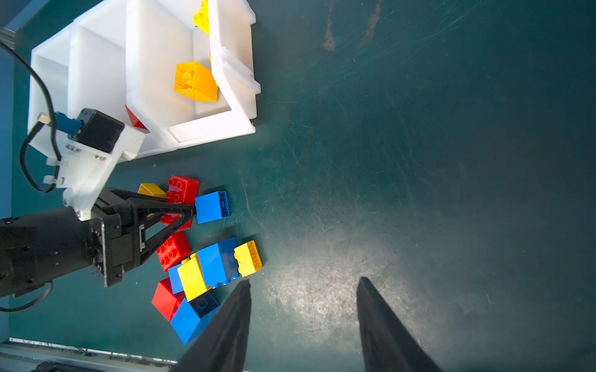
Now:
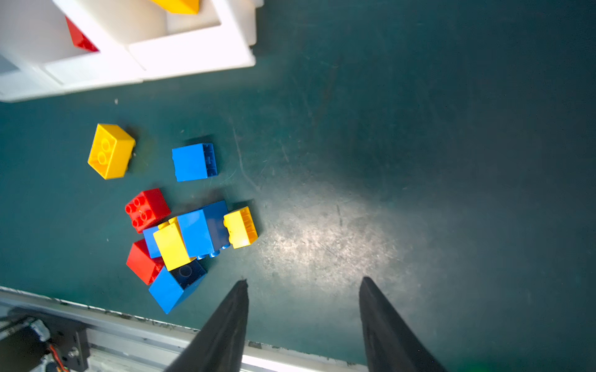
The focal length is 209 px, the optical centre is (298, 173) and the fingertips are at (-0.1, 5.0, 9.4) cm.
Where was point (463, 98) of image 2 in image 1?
[404, 141]
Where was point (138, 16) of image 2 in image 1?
[176, 108]
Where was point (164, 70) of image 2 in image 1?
[192, 141]
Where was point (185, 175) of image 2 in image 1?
[204, 218]
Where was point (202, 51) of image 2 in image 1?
[218, 127]
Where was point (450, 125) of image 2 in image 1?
[398, 161]
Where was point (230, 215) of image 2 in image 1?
[239, 248]
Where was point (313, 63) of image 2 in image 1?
[297, 126]
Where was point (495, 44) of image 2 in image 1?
[418, 104]
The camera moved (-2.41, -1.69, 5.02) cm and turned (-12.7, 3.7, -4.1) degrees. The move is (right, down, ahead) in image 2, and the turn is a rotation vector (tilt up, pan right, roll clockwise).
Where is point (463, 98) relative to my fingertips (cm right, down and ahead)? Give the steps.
In image 1: (404, 141)
Lens distortion: small
Corrected for the turn = (404, 141) rotated by (12.7, -3.7, 4.1) degrees = (397, 101)
Disparity in x = 397 - 463 = -66 px
Pixels from centre = 397 - 298 = 99 px
Depth = (focal length * move right - pixels from centre * move ahead) / disparity = (209 * (-2.41) - 99 * 5.02) / (-66) = (-503.69 - 496.98) / (-66) = -1000.67 / (-66) = 15.2 cm
Right of the camera ~ 12.0 cm
Down from the camera ~ -5.1 cm
Offset = (right, down, depth) - fingertips = (12.0, -5.1, 15.2) - (-0.1, 5.0, 9.4) = (12.1, -10.1, 5.8) cm
Is that point where the fingertips would close? no
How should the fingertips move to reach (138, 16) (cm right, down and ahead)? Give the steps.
In image 1: (176, 108)
Lens distortion: small, but non-square pixels can throw off triangulation
Depth ~ 18.5 cm
Right of the camera ~ -14.3 cm
Down from the camera ~ -13.1 cm
Offset = (right, down, depth) - fingertips = (-14.3, -13.1, 18.5) - (-0.1, 5.0, 9.4) = (-14.2, -18.1, 9.1) cm
Is that point where the fingertips would close? no
